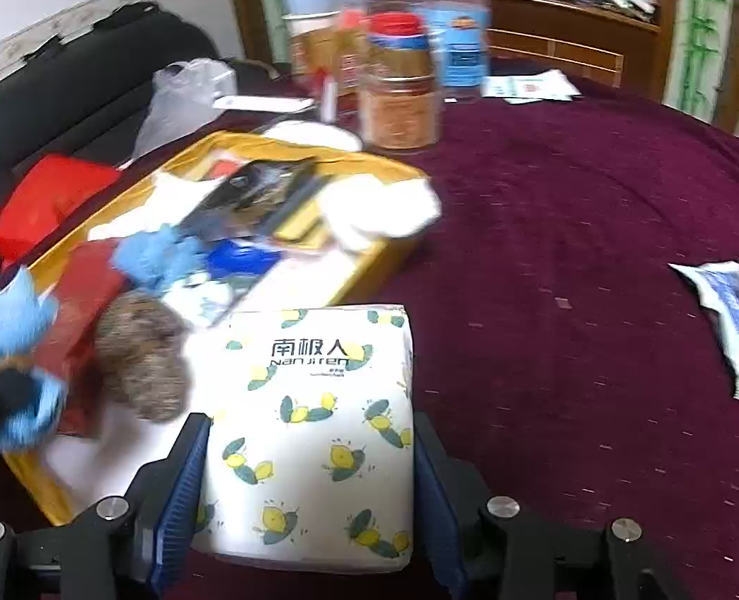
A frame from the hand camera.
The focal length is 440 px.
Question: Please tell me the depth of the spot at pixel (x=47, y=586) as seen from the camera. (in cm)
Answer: 5.2

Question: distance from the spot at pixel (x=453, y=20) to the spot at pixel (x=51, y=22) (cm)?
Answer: 131.9

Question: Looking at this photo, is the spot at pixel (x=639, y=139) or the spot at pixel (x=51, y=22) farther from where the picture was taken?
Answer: spot at pixel (x=51, y=22)

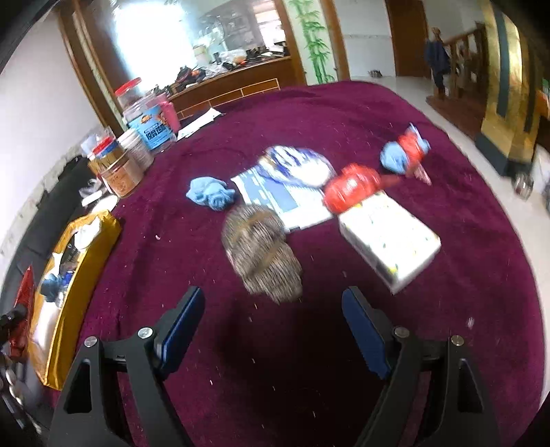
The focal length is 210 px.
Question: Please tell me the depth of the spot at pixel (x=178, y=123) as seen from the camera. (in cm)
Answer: 53.3

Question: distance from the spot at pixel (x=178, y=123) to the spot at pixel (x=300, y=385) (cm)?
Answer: 67.2

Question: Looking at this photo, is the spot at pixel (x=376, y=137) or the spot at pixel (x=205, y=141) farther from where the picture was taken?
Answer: spot at pixel (x=205, y=141)

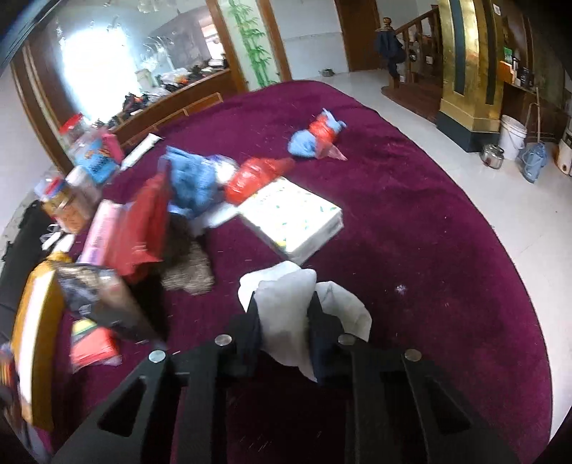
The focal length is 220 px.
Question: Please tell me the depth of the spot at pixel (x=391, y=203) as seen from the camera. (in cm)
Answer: 17.2

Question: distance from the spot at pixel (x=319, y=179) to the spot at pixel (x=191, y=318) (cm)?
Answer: 17.5

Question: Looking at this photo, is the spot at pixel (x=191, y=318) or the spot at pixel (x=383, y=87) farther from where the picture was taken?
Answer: spot at pixel (x=383, y=87)

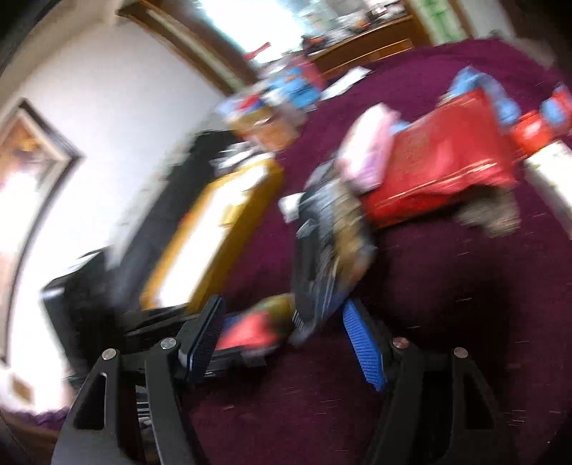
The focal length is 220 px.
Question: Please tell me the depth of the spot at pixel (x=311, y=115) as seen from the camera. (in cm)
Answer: 47.6

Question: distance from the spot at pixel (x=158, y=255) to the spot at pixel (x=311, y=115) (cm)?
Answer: 113.9

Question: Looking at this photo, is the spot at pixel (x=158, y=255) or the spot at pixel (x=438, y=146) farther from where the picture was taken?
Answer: spot at pixel (x=158, y=255)

